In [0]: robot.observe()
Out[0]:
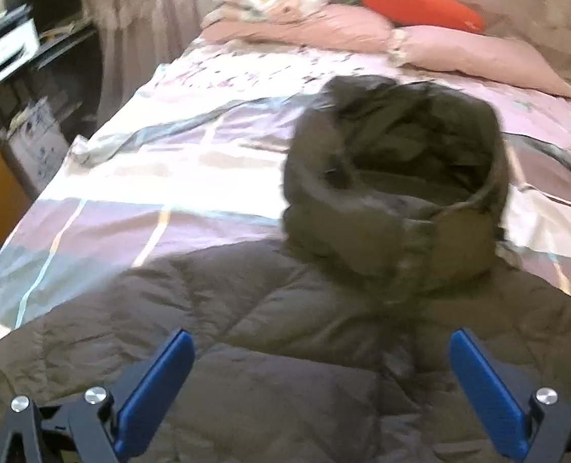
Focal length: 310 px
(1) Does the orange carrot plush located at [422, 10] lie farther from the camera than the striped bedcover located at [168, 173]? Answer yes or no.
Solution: Yes
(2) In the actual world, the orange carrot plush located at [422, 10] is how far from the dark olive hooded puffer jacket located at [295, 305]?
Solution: 42.6in
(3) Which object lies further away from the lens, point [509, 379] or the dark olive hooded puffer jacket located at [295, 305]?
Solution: The dark olive hooded puffer jacket located at [295, 305]
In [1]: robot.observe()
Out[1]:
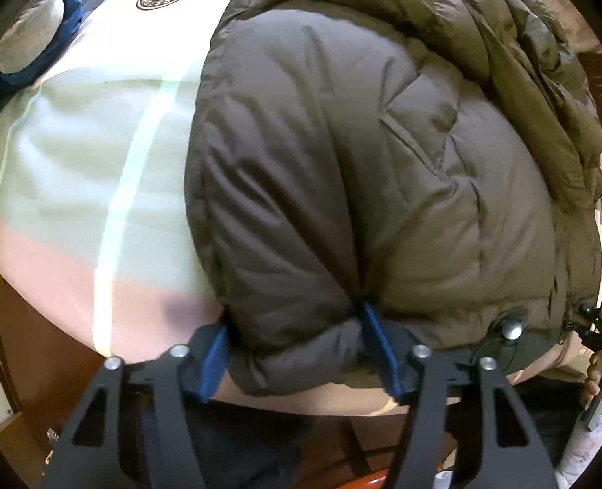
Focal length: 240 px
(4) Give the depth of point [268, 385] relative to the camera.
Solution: 3.5in
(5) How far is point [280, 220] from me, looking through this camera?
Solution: 3.2in
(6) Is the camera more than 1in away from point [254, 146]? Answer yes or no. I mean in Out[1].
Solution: Yes
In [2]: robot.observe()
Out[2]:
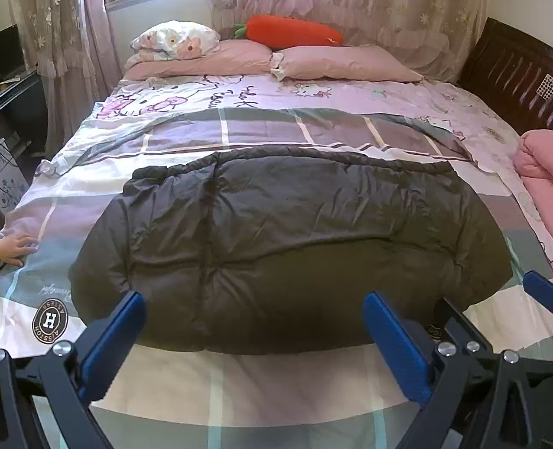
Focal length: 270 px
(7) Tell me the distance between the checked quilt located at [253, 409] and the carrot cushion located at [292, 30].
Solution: 52.4in
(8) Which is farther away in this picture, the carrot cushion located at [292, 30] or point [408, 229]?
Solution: The carrot cushion located at [292, 30]
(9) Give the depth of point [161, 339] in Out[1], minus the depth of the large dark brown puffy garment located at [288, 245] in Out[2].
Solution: -6.2in
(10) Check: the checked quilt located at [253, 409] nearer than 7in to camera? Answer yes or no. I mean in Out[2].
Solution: No
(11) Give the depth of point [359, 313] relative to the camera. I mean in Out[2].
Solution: 10.2in
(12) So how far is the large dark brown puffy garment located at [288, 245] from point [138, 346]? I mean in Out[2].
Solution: 9.4in
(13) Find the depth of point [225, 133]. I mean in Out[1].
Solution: 3.0in
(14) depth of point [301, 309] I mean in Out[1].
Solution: 3.4in
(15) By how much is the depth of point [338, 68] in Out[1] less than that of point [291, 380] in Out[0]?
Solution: 7.8in
